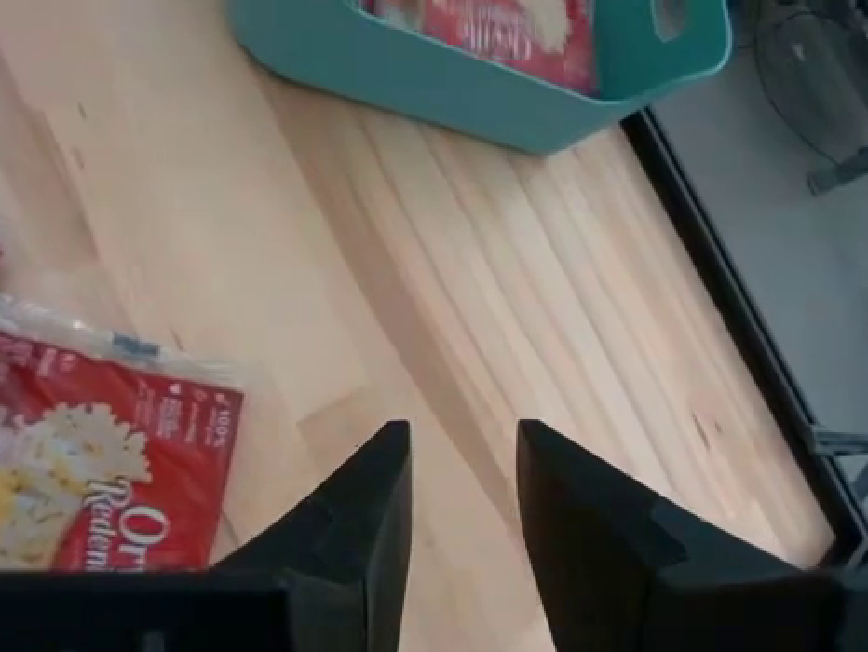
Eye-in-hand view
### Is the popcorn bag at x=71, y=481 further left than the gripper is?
yes

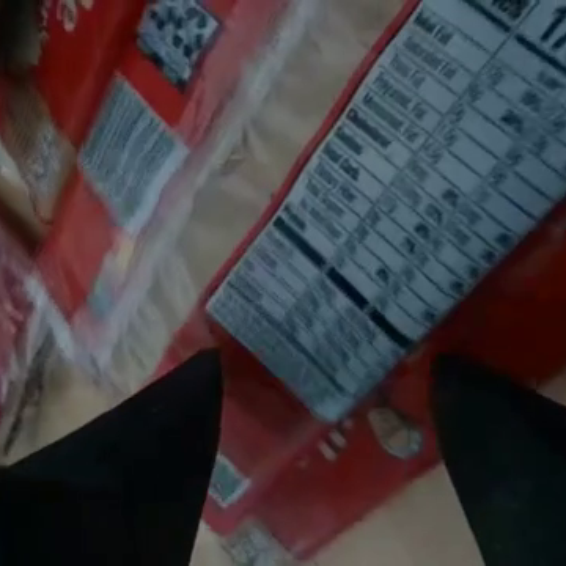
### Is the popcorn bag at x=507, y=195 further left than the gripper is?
no

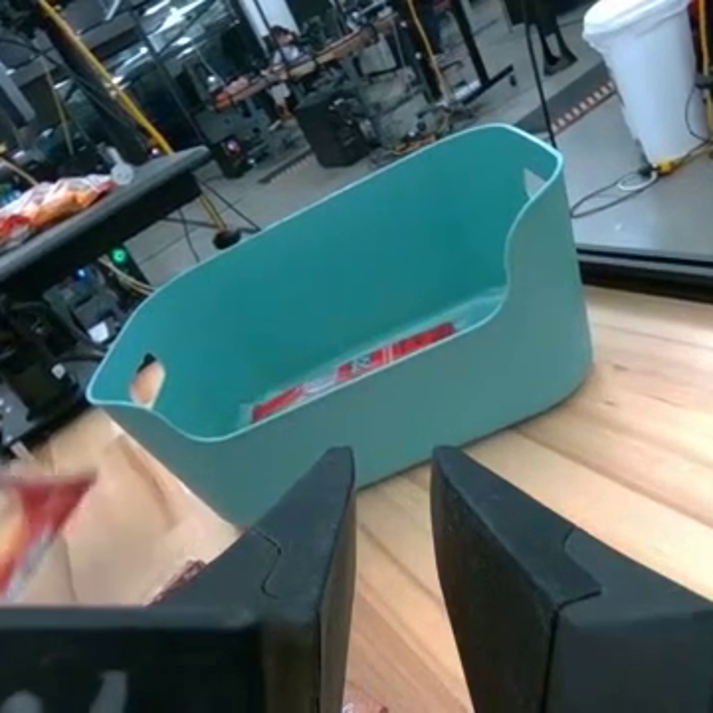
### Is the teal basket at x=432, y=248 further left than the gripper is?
no

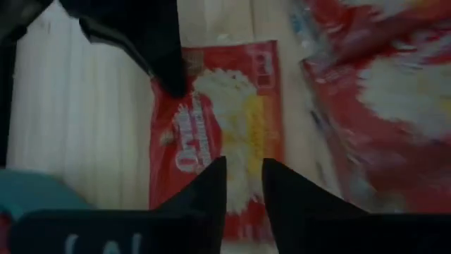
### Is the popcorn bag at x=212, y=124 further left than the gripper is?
yes

